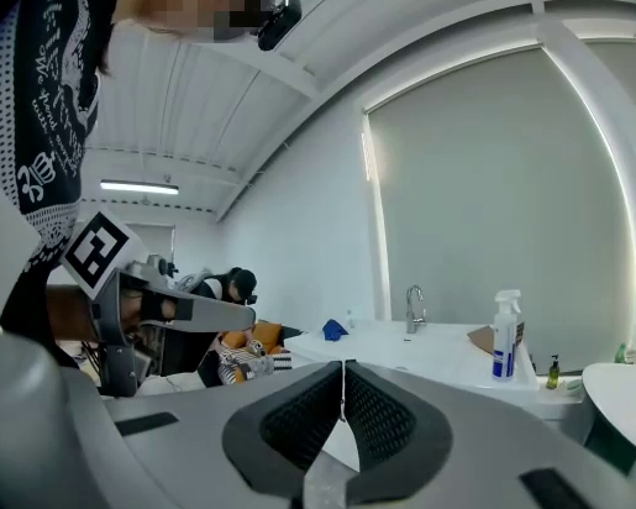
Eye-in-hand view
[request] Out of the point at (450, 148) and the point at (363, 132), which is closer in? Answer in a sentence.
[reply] The point at (450, 148) is closer.
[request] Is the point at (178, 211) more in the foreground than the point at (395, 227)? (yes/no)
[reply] No
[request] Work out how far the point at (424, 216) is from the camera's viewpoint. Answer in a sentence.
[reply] I'd say 3.4 feet.
